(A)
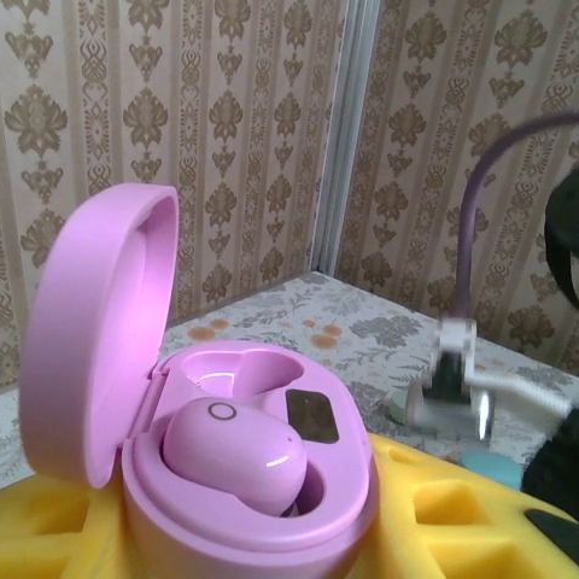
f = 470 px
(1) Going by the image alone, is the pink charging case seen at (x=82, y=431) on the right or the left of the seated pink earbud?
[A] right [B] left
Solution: B
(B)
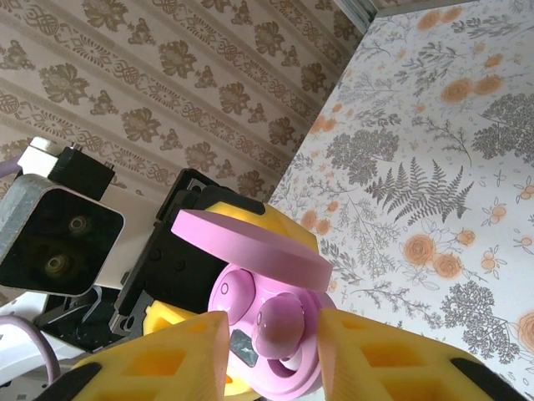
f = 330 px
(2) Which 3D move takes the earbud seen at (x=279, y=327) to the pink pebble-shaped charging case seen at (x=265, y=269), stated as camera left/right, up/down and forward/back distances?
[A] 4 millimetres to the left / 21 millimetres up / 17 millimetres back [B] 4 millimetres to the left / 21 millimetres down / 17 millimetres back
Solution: A
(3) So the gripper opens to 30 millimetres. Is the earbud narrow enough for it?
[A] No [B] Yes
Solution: B
